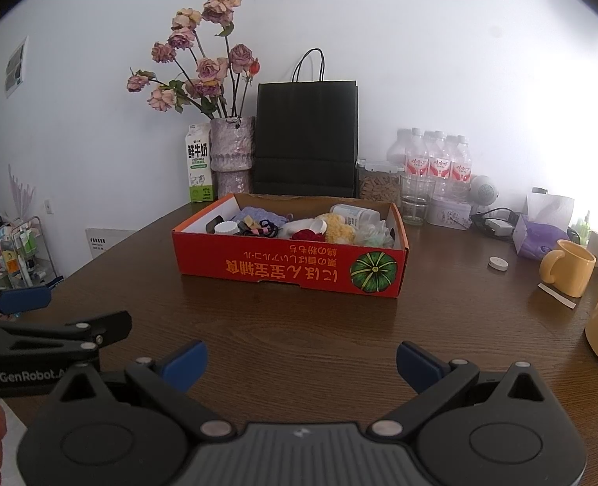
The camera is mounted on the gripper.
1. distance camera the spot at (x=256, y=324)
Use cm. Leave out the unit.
32.1
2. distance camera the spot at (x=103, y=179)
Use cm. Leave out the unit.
102.6
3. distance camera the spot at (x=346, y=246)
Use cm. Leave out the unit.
34.9
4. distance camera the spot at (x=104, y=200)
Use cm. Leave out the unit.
106.6
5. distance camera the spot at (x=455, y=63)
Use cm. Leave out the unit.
59.1
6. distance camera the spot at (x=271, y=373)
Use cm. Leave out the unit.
25.4
